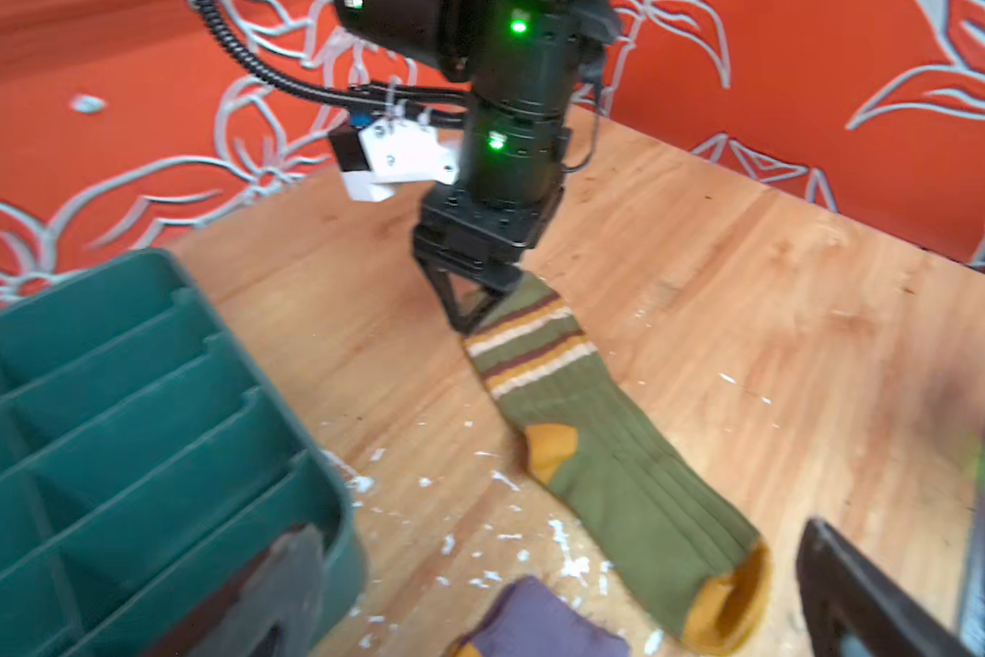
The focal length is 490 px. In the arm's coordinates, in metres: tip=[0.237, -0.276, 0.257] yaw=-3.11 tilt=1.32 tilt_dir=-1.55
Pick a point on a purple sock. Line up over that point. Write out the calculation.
Purple sock: pixel (532, 653)
Spot straight below the gripper: below the image
Error right in the image ≈ -0.003 m
Error up in the image ≈ 0.034 m
Image right, in the arm's axes = (cos(yaw), sin(yaw)) = (cos(-3.11), sin(-3.11)) = (-1.000, -0.032)
Image up, in the arm's axes = (-sin(yaw), cos(yaw)) = (0.032, -1.000)
Move = error right · image right + error up · image up = -0.003 · (-1.000, -0.032) + 0.034 · (0.032, -1.000) = (0.004, -0.034) m
New position = tip + move = (0.237, -0.276) + (0.004, -0.034) = (0.241, -0.310) m
Length of the move = √(0.004² + (-0.034)²) = 0.034 m
Lined up before the move (within 0.02 m)? 0.034 ≥ 0.02, so no
